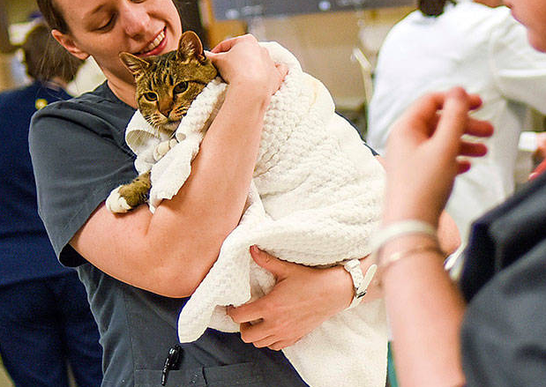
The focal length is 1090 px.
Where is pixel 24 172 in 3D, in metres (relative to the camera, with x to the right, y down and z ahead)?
(-0.79, -0.07, 3.47)

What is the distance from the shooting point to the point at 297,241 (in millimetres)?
1432

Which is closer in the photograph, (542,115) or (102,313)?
(102,313)

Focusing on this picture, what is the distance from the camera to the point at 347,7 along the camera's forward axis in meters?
4.48

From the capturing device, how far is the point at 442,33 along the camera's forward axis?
319 cm

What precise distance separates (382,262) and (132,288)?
727 millimetres

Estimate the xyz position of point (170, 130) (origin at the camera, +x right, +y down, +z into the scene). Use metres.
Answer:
(-0.14, -0.08, 1.47)

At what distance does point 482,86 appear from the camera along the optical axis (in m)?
3.13

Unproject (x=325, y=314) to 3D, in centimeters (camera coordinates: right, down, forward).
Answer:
(7, 16, 146)

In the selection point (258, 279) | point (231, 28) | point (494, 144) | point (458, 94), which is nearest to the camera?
point (458, 94)

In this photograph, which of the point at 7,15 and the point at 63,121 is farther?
the point at 7,15

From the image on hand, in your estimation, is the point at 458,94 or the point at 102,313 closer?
the point at 458,94

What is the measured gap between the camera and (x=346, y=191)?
1.50m

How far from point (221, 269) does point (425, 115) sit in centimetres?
57

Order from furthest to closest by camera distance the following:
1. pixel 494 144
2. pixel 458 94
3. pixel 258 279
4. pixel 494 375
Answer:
pixel 494 144 → pixel 258 279 → pixel 458 94 → pixel 494 375

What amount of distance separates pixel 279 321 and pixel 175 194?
0.70 feet

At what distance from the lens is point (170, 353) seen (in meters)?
1.43

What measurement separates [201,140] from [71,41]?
11.2 inches

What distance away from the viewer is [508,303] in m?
0.68

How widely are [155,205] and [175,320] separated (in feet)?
0.54

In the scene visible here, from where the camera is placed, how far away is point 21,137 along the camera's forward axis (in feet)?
11.4

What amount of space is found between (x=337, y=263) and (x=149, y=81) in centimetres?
35

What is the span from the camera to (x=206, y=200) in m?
1.38
